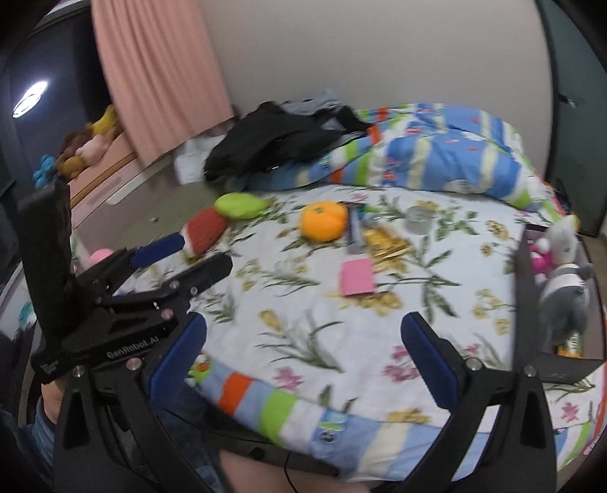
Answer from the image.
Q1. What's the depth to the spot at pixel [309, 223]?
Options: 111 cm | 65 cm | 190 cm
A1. 65 cm

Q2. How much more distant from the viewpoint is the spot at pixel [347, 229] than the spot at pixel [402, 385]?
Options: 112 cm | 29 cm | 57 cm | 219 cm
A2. 29 cm

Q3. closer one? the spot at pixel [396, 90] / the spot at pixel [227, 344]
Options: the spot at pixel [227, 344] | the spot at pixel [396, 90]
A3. the spot at pixel [227, 344]

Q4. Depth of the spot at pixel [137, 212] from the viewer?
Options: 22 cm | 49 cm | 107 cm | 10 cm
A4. 107 cm

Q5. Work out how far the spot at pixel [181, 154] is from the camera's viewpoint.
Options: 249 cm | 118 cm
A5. 118 cm

